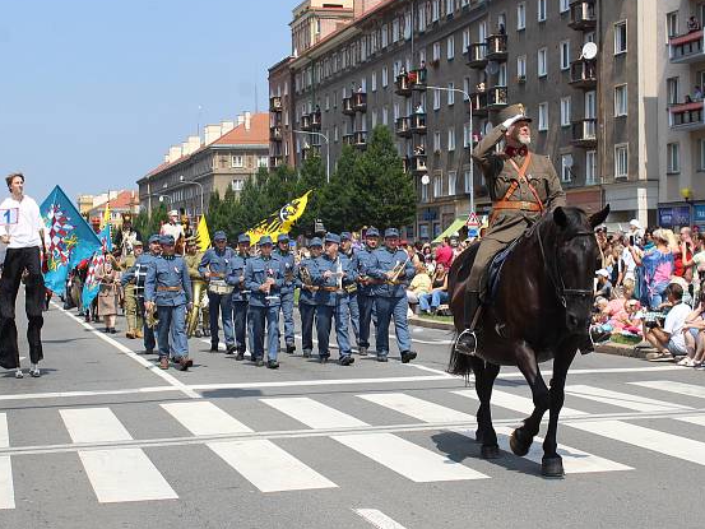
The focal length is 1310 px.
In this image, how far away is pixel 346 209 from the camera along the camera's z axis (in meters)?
73.6

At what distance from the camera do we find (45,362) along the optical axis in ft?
67.5

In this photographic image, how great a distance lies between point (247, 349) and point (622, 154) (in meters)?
35.3

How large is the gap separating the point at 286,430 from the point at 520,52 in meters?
55.5

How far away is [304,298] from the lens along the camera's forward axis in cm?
2120

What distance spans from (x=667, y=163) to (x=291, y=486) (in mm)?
45937

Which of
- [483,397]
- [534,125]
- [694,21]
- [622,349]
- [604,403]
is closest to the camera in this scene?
[483,397]

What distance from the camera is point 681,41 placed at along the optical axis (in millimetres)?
49642

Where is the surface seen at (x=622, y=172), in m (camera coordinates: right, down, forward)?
(11.36, -3.86, 55.13)

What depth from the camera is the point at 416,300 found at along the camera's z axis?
1279 inches

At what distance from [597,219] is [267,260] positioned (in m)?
12.2

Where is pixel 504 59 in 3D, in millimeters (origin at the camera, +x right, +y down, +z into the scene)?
(7776, -10519, 67328)

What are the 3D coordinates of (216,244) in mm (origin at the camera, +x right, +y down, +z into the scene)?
(-2358, -352, 22711)

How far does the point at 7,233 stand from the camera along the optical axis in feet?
56.0

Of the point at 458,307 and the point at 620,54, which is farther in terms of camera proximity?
the point at 620,54

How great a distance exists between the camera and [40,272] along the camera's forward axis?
1748 cm

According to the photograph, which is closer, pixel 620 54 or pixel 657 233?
pixel 657 233

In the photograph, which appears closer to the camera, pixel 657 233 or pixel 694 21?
pixel 657 233

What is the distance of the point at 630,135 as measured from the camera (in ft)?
178

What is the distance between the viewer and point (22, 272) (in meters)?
17.3

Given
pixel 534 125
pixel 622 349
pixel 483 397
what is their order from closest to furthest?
pixel 483 397 < pixel 622 349 < pixel 534 125

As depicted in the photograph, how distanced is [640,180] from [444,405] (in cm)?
4152

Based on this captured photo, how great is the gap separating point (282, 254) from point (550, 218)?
40.2 feet
